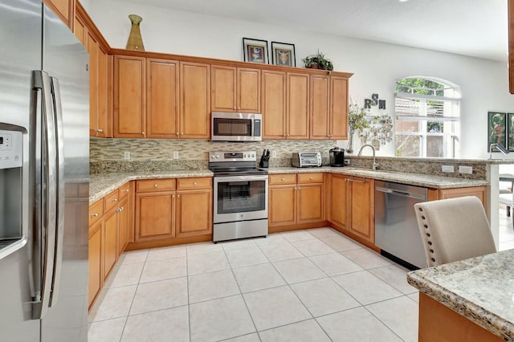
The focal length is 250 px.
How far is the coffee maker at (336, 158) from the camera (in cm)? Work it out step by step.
Endpoints: (336, 147), (336, 166)
True span ≈ 32.1 cm
Span in the image = 166 - 147 = 19 px
Distance from the camera = focal length · true span / span in the image = 250 · 32.1 / 19 = 422.4 cm
